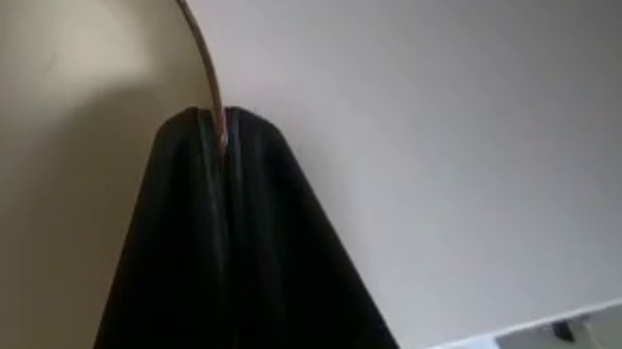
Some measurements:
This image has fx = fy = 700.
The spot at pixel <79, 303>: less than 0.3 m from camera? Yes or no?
Yes
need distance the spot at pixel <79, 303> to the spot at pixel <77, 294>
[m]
0.002 m
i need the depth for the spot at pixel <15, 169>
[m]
0.163 m
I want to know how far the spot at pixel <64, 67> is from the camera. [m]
0.159 m
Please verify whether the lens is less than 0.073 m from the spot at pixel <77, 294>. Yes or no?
No
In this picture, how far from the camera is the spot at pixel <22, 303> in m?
0.161 m
